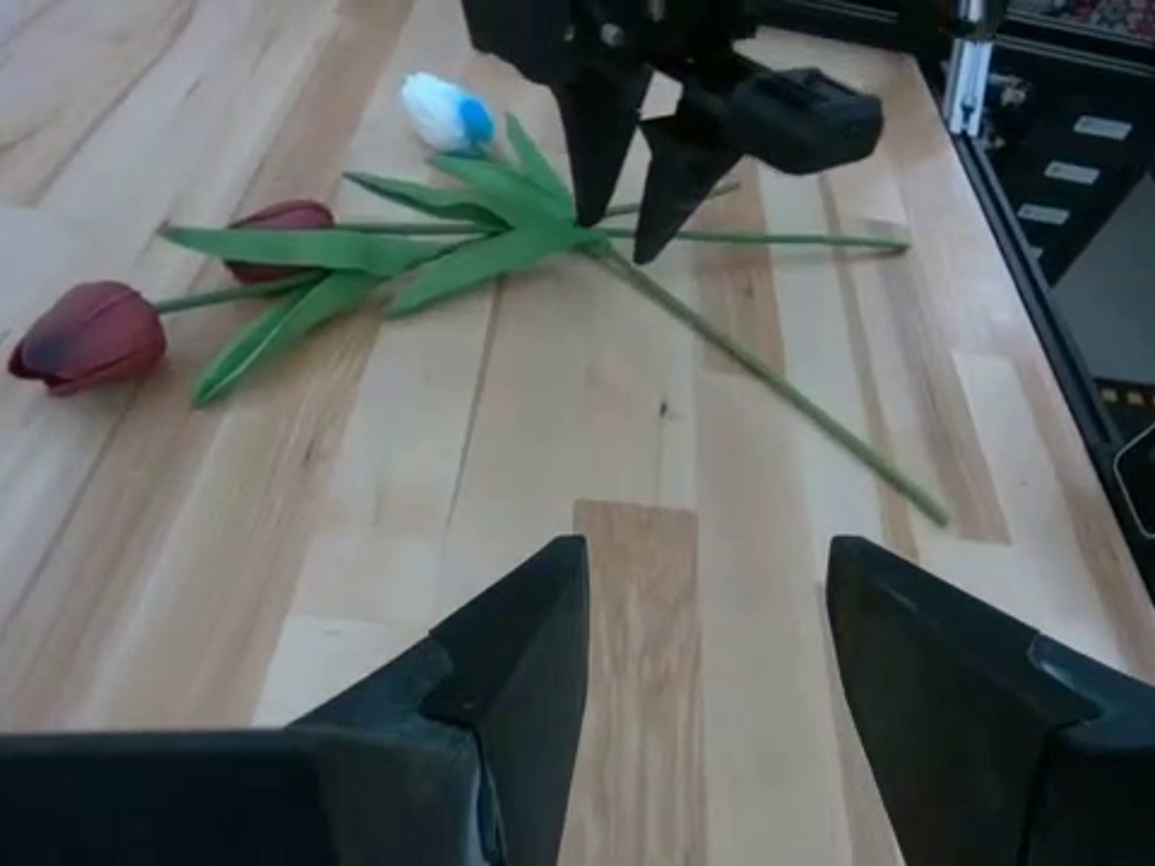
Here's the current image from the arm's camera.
**For this image, determine the depth of the stem seen at (612, 261). Use inches. Roughly is fine. Leave out the unit.**
15

**Can you tell how far the maroon tulip seen at (92, 345) is from the camera in inches? Roughly is fine. Leave out the unit.**
10

**For the maroon tulip seen at (92, 345), is its width over 0.75 inches?**
yes

**How far is the stem seen at (612, 261) away from the maroon tulip seen at (92, 345) in inches? Roughly is fine. Leave out the unit.**
8

